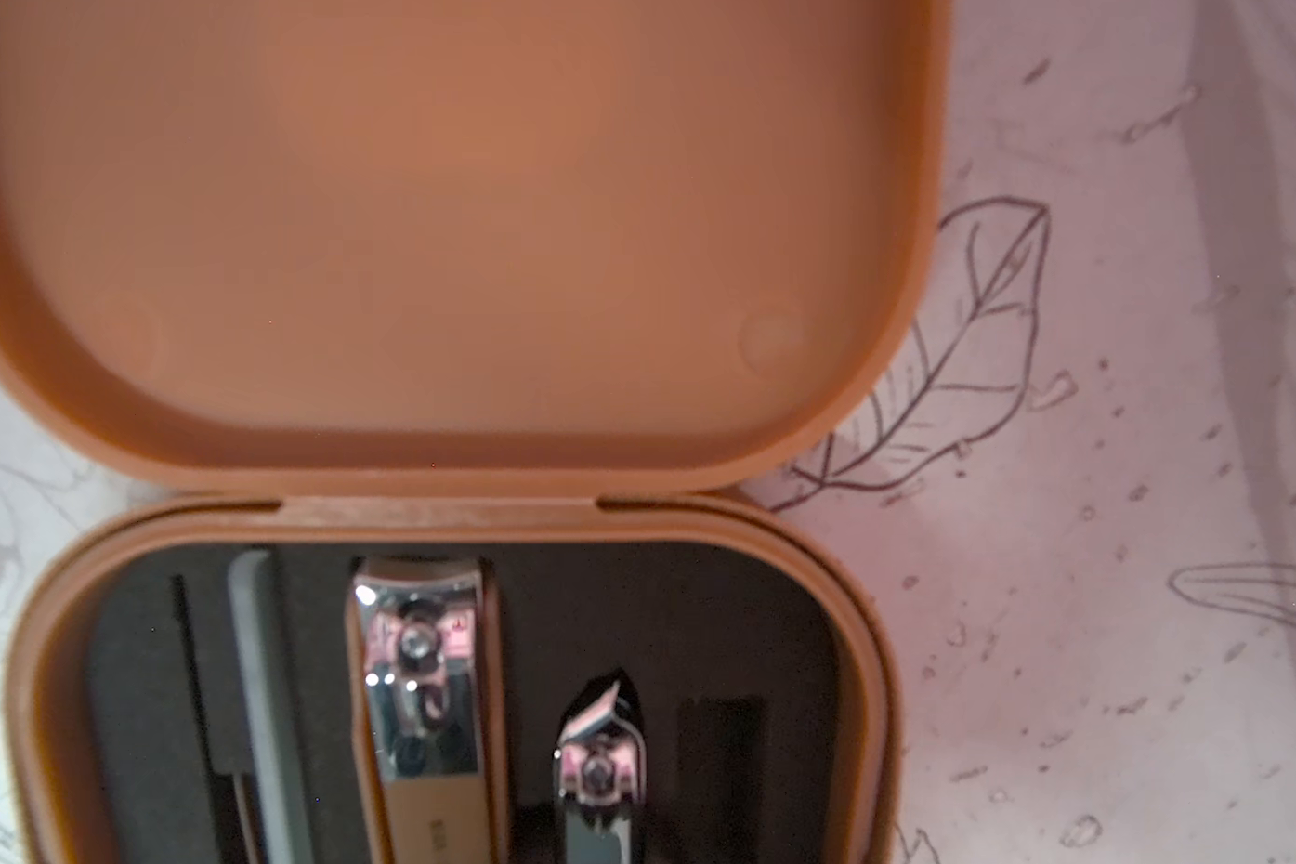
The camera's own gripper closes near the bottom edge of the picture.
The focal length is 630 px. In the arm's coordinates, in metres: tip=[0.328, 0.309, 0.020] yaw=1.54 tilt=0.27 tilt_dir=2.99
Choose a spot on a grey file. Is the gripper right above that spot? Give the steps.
Grey file: at (274, 778)
Where the gripper would land: (600, 858)
Offset right in the image ≈ -0.044 m
Offset up in the image ≈ 0.019 m
Image right, in the arm's axes = (cos(yaw), sin(yaw)) = (cos(1.54), sin(1.54)) = (0.031, 1.000)
Image up, in the arm's axes = (-sin(yaw), cos(yaw)) = (-1.000, 0.031)
Move = offset right * image right + offset up * image up = -0.044 * (0.031, 1.000) + 0.019 * (-1.000, 0.031) = (-0.020, -0.043) m
Target = tip + move = (0.328, 0.309) + (-0.020, -0.043) = (0.308, 0.266) m
Distance to move = sqrt((-0.020)^2 + (-0.043)^2) = 0.047 m
Lined up (within 0.02 m)? 0.047 >= 0.02, so no
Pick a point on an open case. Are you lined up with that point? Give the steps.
Open case: at (862, 729)
Where the gripper would land: (600, 858)
Offset right in the image ≈ 0.034 m
Offset up in the image ≈ 0.024 m
Image right, in the arm's axes = (cos(yaw), sin(yaw)) = (cos(1.54), sin(1.54)) = (0.031, 1.000)
Image up, in the arm's axes = (-sin(yaw), cos(yaw)) = (-1.000, 0.031)
Move = offset right * image right + offset up * image up = 0.034 * (0.031, 1.000) + 0.024 * (-1.000, 0.031) = (-0.023, 0.035) m
Target = tip + move = (0.328, 0.309) + (-0.023, 0.035) = (0.305, 0.344) m
Distance to move = sqrt((-0.023)^2 + 0.035^2) = 0.042 m
Lined up (within 0.02 m)? 0.042 >= 0.02, so no
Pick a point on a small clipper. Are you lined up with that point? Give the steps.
Small clipper: at (593, 778)
Where the gripper would land: (600, 858)
Offset right in the image ≈ -0.002 m
Offset up in the image ≈ 0.019 m
Image right, in the arm's axes = (cos(yaw), sin(yaw)) = (cos(1.54), sin(1.54)) = (0.031, 1.000)
Image up, in the arm's axes = (-sin(yaw), cos(yaw)) = (-1.000, 0.031)
Move = offset right * image right + offset up * image up = -0.002 * (0.031, 1.000) + 0.019 * (-1.000, 0.031) = (-0.019, -0.001) m
Target = tip + move = (0.328, 0.309) + (-0.019, -0.001) = (0.309, 0.308) m
Distance to move = sqrt((-0.019)^2 + (-0.001)^2) = 0.019 m
Lined up (within 0.02 m)? 0.019 < 0.02, so yes
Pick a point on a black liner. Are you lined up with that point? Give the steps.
Black liner: at (153, 729)
Where the gripper would land: (600, 858)
Offset right in the image ≈ -0.060 m
Offset up in the image ≈ 0.025 m
Image right, in the arm's axes = (cos(yaw), sin(yaw)) = (cos(1.54), sin(1.54)) = (0.031, 1.000)
Image up, in the arm's axes = (-sin(yaw), cos(yaw)) = (-1.000, 0.031)
Move = offset right * image right + offset up * image up = -0.060 * (0.031, 1.000) + 0.025 * (-1.000, 0.031) = (-0.027, -0.059) m
Target = tip + move = (0.328, 0.309) + (-0.027, -0.059) = (0.301, 0.250) m
Distance to move = sqrt((-0.027)^2 + (-0.059)^2) = 0.065 m
Lined up (within 0.02 m)? 0.065 >= 0.02, so no
